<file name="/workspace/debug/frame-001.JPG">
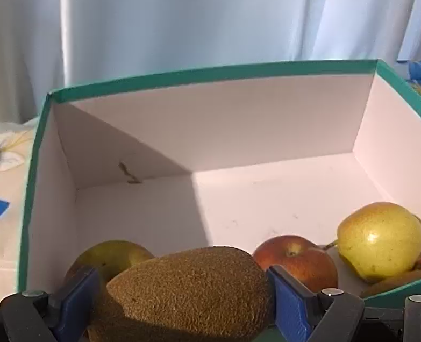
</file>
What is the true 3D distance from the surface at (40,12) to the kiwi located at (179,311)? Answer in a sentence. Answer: The actual distance between the surface at (40,12) and the kiwi located at (179,311) is close to 39 cm.
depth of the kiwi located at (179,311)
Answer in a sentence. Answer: Looking through the camera, the kiwi located at (179,311) is about 11 cm away.
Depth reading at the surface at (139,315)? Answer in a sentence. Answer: The depth at the surface at (139,315) is 11 cm.
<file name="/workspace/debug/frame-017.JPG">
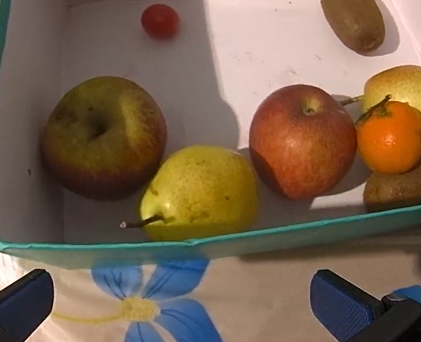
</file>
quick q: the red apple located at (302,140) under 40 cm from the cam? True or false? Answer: true
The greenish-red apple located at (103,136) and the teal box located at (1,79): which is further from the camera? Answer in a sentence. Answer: Seen from the camera, of the greenish-red apple located at (103,136) and the teal box located at (1,79) the further one is the greenish-red apple.
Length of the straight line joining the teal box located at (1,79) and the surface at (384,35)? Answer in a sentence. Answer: The distance from the teal box located at (1,79) to the surface at (384,35) is 25 cm.
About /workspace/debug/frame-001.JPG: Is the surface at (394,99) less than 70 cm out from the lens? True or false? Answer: true
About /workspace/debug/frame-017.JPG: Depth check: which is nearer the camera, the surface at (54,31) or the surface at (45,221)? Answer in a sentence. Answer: Checking the surface at (54,31) against the surface at (45,221), the one with less depth is the surface at (45,221).
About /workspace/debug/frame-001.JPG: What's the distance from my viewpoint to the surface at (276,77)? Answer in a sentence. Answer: From where the picture was taken, the surface at (276,77) is about 32 cm away.
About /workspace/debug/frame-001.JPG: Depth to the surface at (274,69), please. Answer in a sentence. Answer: The photo places the surface at (274,69) at a depth of 31 cm.
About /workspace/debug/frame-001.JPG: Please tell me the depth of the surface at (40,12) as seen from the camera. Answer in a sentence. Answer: The surface at (40,12) has a depth from the camera of 39 cm.
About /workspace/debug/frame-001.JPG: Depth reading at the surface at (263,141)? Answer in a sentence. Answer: The estimated depth of the surface at (263,141) from the camera is 36 cm.
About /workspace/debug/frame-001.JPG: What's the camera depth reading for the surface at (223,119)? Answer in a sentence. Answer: The distance from the camera to the surface at (223,119) comes out to 34 cm.
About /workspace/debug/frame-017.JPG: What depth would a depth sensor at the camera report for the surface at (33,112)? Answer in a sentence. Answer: From the lens, the surface at (33,112) is about 20 cm away.
